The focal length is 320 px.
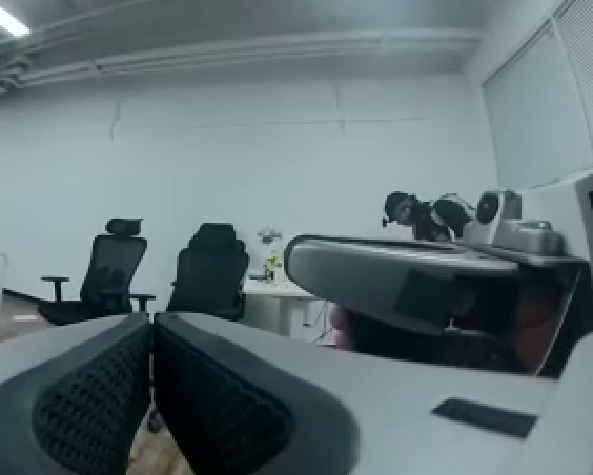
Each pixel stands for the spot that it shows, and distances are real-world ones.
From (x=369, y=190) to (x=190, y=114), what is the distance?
76.08 inches

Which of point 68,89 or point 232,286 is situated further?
point 68,89

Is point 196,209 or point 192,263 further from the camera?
point 196,209

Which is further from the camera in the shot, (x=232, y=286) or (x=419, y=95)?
(x=419, y=95)

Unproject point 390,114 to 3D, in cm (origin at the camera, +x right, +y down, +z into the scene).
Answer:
(97.1, -114.2, 317.0)

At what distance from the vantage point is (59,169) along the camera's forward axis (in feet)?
9.601

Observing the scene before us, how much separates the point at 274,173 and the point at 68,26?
2.936 m

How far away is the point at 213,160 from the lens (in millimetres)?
3057

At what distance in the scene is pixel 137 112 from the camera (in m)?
3.007

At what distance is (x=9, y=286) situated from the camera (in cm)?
287.7

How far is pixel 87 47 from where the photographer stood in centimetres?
278.5

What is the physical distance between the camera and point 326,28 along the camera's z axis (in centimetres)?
305.0

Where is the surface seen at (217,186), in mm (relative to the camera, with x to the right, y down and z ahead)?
(-744, -493, 3058)

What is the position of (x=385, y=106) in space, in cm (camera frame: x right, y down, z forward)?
(94.4, -123.1, 317.0)

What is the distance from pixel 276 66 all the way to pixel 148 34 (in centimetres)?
155.6

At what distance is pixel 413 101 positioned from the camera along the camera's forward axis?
10.449 ft

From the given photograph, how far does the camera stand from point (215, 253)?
2.232 m

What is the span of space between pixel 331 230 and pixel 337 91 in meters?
1.368

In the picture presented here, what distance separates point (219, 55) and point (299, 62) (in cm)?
92.5

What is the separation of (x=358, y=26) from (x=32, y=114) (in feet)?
13.602

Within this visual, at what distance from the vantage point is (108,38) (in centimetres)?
281.8
